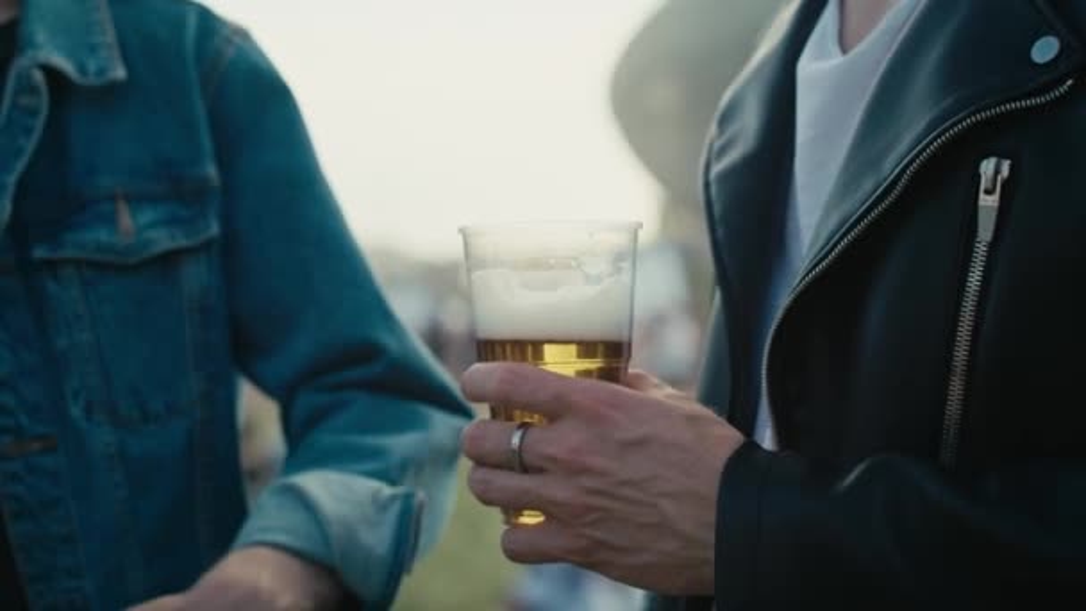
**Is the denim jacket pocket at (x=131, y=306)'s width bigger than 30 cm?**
no

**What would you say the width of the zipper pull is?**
approximately 1.1 cm

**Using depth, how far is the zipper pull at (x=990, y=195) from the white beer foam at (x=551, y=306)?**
approximately 22.5 cm

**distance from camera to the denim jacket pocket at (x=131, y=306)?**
approximately 111.9 cm

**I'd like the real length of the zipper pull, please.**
approximately 4.1 cm

